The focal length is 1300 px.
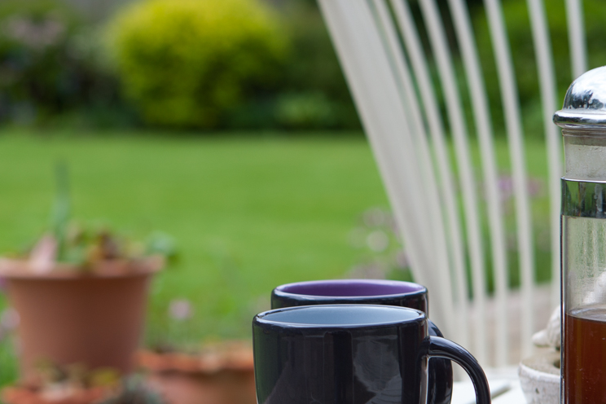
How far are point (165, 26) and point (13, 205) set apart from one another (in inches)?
194

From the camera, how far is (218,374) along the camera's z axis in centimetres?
306

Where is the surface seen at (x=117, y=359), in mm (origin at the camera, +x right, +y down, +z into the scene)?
(-482, 409, 3355)

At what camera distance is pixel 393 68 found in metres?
1.80

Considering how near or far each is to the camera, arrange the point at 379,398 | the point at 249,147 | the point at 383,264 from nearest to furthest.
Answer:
the point at 379,398, the point at 383,264, the point at 249,147

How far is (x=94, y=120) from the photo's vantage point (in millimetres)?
12148

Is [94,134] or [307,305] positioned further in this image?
[94,134]

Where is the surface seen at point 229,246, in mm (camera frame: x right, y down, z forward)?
(-327, 197, 5780)

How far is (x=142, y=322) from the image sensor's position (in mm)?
3447

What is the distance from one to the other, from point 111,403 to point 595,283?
2182mm

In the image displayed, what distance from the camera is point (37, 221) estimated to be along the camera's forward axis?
21.5 ft

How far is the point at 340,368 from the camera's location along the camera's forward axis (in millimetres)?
740

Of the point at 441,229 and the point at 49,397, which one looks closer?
the point at 441,229

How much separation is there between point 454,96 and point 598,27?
9.81 meters

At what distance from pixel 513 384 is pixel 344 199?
5938 mm

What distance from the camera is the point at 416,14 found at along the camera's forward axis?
35.0ft

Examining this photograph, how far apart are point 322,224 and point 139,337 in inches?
117

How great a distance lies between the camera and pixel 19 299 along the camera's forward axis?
3.25 meters

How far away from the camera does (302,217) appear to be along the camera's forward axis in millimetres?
6585

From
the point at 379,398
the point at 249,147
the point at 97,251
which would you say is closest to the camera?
the point at 379,398

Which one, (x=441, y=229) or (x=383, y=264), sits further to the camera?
(x=383, y=264)

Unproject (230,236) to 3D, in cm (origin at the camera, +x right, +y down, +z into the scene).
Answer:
(-34, 16, 606)

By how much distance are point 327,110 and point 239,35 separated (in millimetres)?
1152
